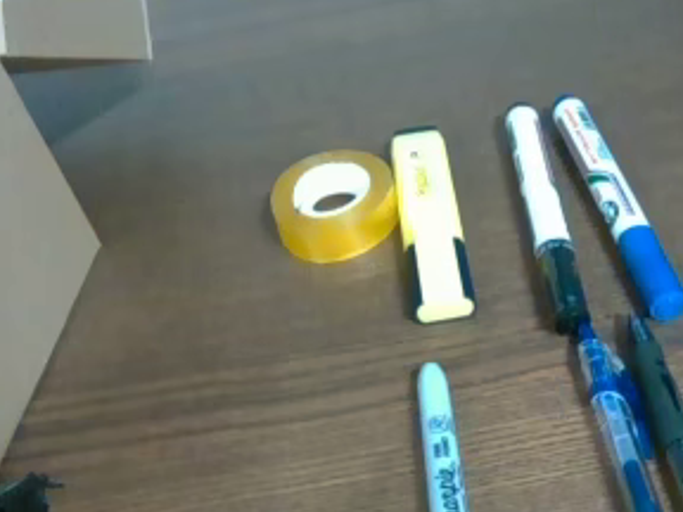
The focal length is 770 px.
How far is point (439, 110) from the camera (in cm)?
40.7
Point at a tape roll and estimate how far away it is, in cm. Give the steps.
Position in the image: (333, 190)
Edge pixels: (275, 215), (394, 198)
Size in the image = sqrt((394 - 275)**2 + (215 - 198)**2) = 120 px
Physical size ~ 5.3 cm
Depth = focal length * physical size / size in the image = 770 * 5.3 / 120 = 34.0 cm
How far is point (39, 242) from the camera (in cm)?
30.9
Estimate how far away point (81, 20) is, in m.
0.349
